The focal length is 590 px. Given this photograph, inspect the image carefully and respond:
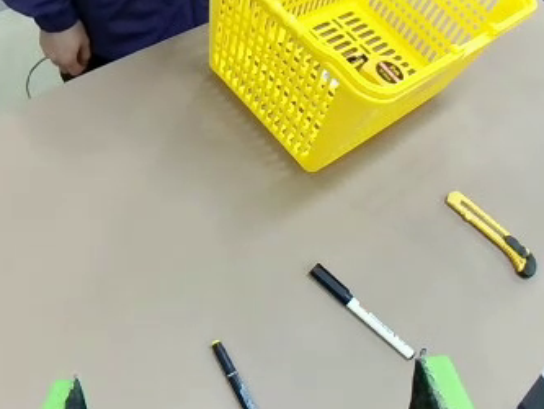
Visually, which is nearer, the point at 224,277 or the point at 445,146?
the point at 224,277

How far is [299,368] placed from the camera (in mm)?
549

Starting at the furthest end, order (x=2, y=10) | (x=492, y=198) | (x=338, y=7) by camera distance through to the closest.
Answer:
(x=2, y=10)
(x=338, y=7)
(x=492, y=198)

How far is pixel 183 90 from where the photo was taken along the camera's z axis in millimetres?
673

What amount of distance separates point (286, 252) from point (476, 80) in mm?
442

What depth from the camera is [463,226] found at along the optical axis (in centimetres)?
69.5

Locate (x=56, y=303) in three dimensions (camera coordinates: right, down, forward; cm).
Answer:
(-19.8, 9.1, 51.2)

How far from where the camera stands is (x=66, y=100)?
0.621m

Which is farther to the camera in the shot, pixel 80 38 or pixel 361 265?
pixel 80 38

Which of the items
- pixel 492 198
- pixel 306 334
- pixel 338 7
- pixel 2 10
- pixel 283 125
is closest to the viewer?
pixel 306 334

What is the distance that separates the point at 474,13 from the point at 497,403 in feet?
1.584

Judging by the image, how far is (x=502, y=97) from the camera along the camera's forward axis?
841mm

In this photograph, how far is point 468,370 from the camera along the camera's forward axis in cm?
59.8

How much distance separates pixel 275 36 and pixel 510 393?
1.491 ft

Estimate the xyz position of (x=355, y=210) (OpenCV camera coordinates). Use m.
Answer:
(0.094, 0.006, 0.660)

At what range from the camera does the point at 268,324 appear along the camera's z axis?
0.562m

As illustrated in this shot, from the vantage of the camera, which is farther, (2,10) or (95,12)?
(2,10)

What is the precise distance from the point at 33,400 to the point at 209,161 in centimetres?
31.0

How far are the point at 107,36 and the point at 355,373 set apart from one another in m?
0.567

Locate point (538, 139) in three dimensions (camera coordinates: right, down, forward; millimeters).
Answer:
(399, -97, 820)

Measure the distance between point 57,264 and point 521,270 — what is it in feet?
1.742

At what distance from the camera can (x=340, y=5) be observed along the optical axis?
81.6cm

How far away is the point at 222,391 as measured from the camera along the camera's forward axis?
0.517 m
